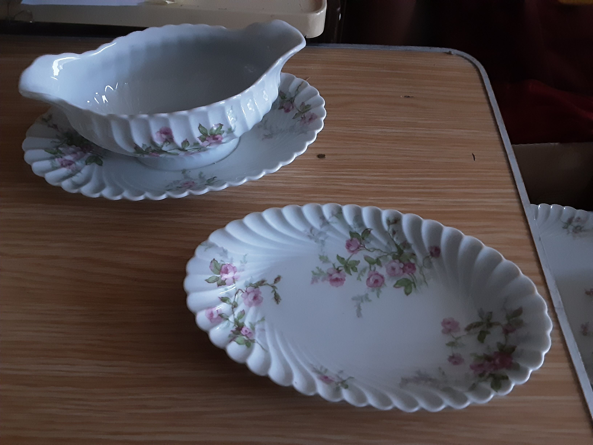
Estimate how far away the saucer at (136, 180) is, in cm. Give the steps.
Edge pixels: (25, 161), (325, 114)
Physical size ≈ 24.5 cm
Size in the image = √((325 - 25)² + (161 - 114)²) = 304 px
Focal length ≈ 480 px
Depth = focal length · physical size / size in the image = 480 · 24.5 / 304 = 38.7 cm
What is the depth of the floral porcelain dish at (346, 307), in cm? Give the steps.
Edge pixels: (184, 279), (549, 342)
Physical size ≈ 23.1 cm
Size in the image = √((549 - 184)² + (342 - 279)²) = 370 px
Depth = focal length · physical size / size in the image = 480 · 23.1 / 370 = 30.0 cm
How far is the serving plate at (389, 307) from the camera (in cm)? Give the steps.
Edge pixels: (186, 273), (551, 340)
Physical size ≈ 23.1 cm
Size in the image = √((551 - 186)² + (340 - 273)²) = 371 px
Depth = focal length · physical size / size in the image = 480 · 23.1 / 371 = 29.9 cm
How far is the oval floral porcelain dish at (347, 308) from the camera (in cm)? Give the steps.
Edge pixels: (186, 274), (550, 340)
Physical size ≈ 23.6 cm
Size in the image = √((550 - 186)² + (340 - 274)²) = 370 px
Depth = focal length · physical size / size in the image = 480 · 23.6 / 370 = 30.6 cm
